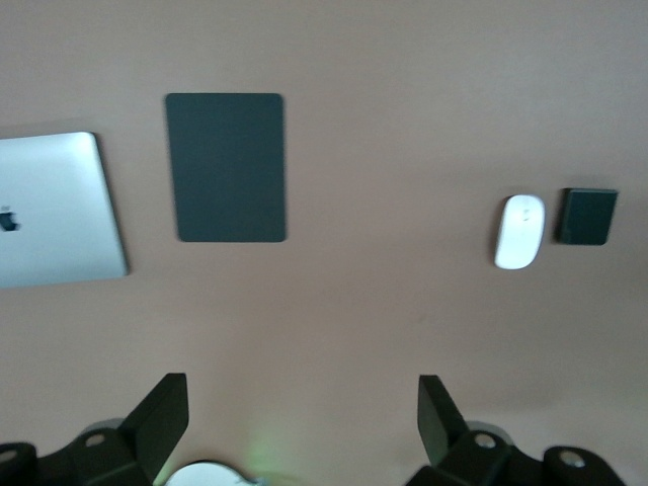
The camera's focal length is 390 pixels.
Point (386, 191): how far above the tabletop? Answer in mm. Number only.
0

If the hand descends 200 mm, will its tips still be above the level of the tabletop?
Yes.

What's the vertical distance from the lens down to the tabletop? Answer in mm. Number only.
569

